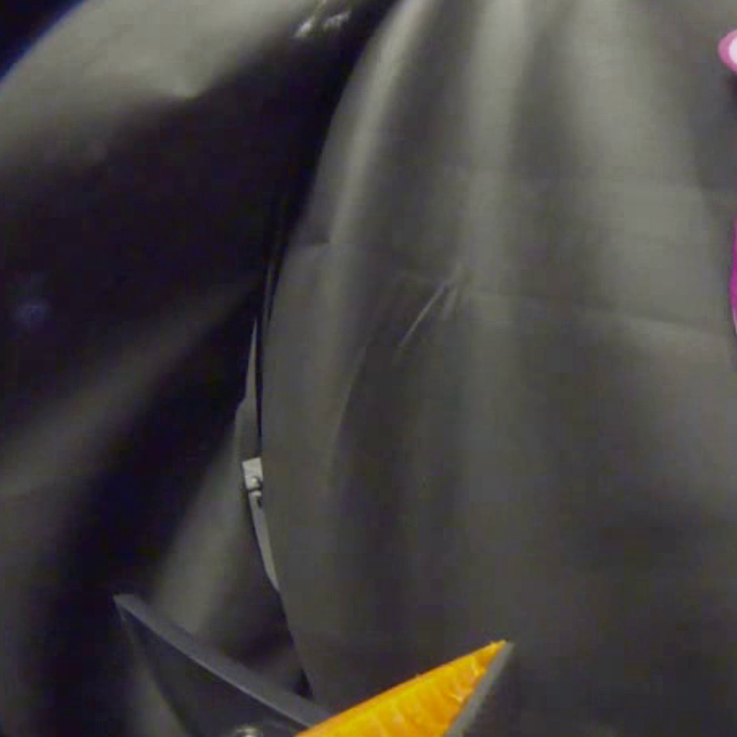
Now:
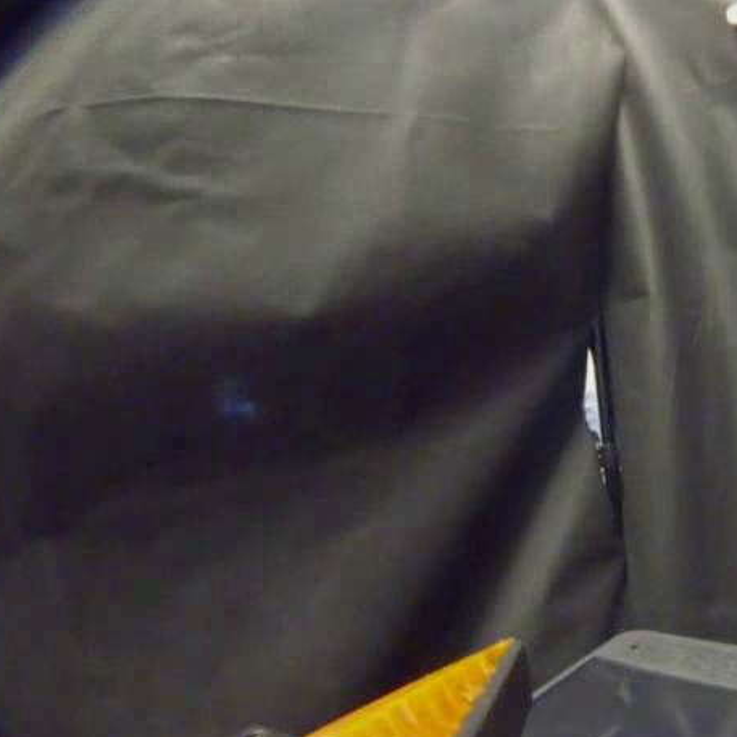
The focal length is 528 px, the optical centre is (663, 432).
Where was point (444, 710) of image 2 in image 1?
on the gripper
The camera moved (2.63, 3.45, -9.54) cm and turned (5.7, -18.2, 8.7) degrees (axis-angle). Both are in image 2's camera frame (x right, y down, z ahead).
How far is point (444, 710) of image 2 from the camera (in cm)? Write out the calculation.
Same point in image 1: it moves with the camera, so can't triangulate
Estimated depth ≈ 9.6 cm
